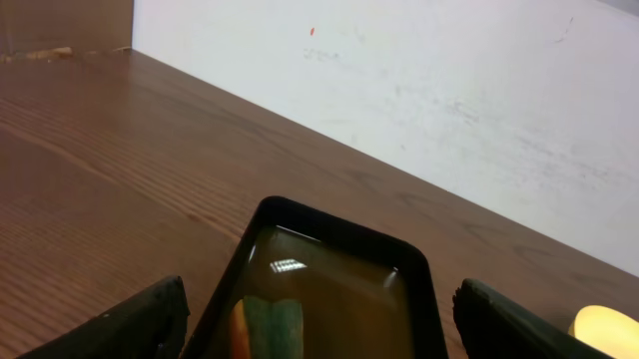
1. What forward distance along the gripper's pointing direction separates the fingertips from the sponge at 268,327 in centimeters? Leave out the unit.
9.2
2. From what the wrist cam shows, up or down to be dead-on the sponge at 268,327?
down
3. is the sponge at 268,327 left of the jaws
yes
